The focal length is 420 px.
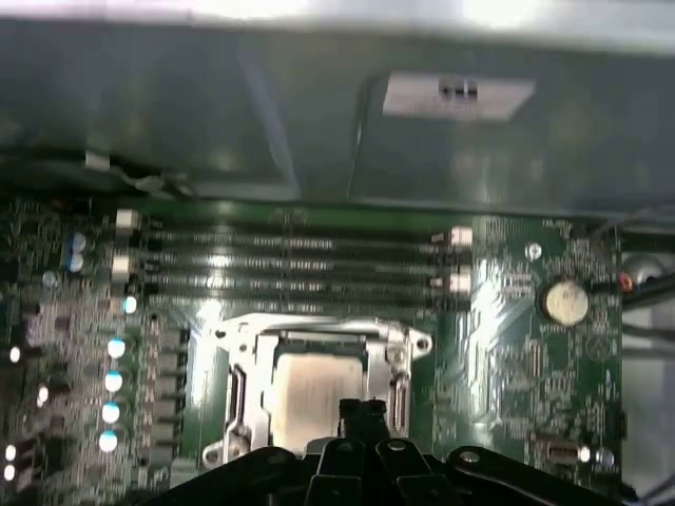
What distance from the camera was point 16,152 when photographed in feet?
0.469

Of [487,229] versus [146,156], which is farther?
[487,229]

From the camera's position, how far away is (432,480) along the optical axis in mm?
95

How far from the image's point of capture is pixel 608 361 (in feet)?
0.645

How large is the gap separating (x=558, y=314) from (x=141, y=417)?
0.197 metres

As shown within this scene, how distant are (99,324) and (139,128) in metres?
0.112

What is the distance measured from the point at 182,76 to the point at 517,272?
169 millimetres

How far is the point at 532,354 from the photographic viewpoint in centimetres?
19.6

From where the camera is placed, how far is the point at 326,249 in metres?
0.197

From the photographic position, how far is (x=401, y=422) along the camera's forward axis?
0.187m

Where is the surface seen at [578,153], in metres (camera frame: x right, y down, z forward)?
(0.069, -0.030, 0.118)

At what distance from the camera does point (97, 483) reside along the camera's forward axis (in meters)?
0.188

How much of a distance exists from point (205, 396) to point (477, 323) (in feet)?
0.430

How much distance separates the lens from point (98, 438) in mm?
190

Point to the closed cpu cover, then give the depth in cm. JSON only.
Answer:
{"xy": [322, 339], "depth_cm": 19.3}

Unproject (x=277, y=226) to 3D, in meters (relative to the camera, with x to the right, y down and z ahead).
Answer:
(-0.027, -0.015, 0.198)

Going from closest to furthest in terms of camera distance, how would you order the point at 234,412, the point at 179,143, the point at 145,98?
the point at 145,98 < the point at 179,143 < the point at 234,412

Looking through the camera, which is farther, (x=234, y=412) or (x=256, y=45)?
(x=234, y=412)
